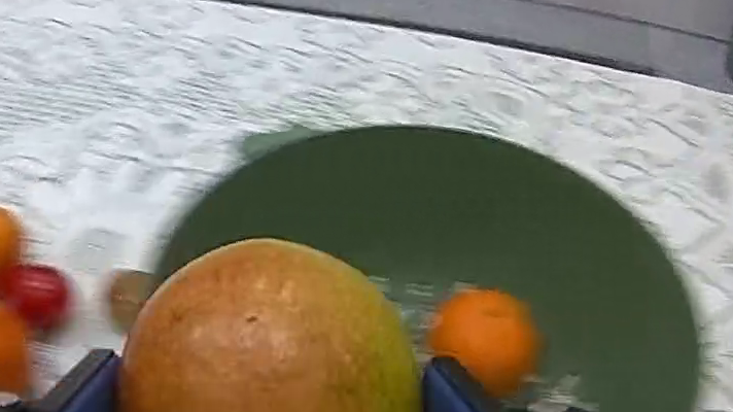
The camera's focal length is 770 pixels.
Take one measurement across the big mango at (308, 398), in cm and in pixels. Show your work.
Real size ≈ 5.1 cm
Edge pixels: (118, 398), (421, 398)
Size in the image = 421 − 118 = 303 px
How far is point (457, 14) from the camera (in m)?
1.493
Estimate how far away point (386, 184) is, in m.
0.337
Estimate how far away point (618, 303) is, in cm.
28.9
